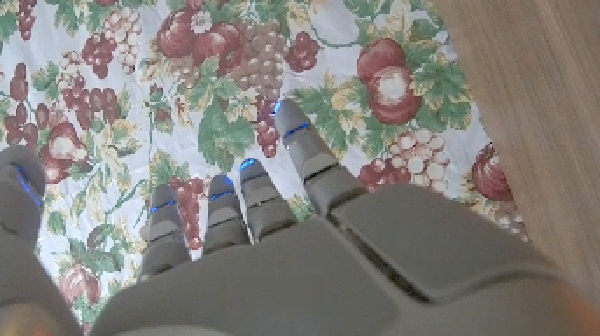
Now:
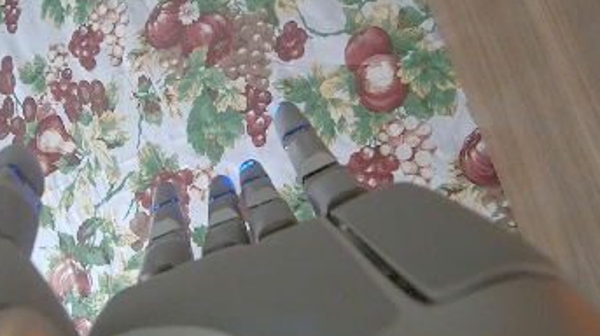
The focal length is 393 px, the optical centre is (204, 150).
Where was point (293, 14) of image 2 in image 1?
[304, 25]
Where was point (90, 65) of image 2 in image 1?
[102, 73]
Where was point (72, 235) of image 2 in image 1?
[83, 241]
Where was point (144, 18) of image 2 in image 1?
[156, 27]
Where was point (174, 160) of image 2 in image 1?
[184, 168]
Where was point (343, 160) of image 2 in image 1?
[353, 170]
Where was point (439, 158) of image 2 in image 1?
[452, 171]
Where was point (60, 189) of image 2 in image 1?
[71, 196]
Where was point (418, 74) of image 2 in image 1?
[431, 87]
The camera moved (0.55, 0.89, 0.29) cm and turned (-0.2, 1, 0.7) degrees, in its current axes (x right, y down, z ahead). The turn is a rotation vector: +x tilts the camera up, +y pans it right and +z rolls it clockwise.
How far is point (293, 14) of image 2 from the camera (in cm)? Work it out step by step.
Same point in image 1: (304, 25)
Lens distortion: small, but non-square pixels can throw off triangulation
Depth by eye: about 49.4 cm
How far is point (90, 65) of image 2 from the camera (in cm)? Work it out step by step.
Same point in image 1: (102, 73)
Lens distortion: small, but non-square pixels can throw off triangulation
Depth by eye: about 56.7 cm
